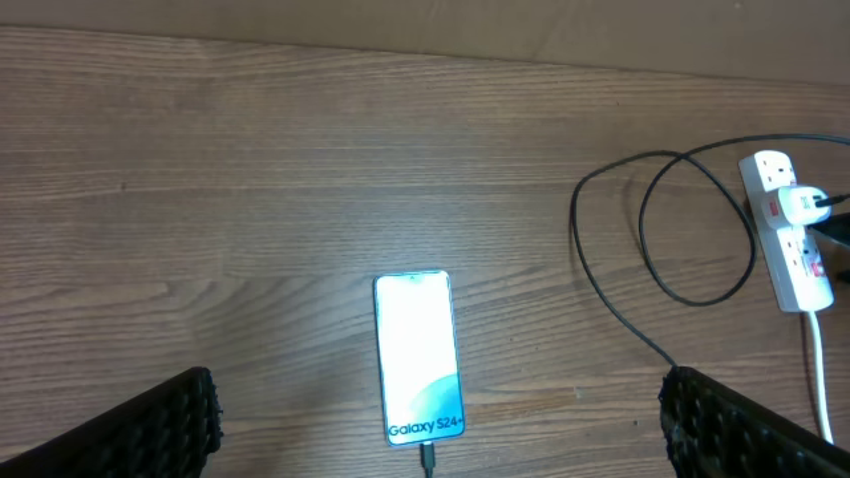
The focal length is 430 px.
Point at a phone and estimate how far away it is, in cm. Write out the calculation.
Location: (415, 314)
Edge pixels: (408, 272), (426, 440)
Size in the image = √((426 - 408)² + (440 - 272)²) = 169 px
Physical size ≈ 15.7 cm
Depth = focal length · physical size / size in the image = 430 · 15.7 / 169 = 39.9 cm
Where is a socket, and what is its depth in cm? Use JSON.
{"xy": [789, 247], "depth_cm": 52.9}
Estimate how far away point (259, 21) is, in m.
0.433
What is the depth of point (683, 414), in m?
0.084
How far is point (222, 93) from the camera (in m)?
0.437
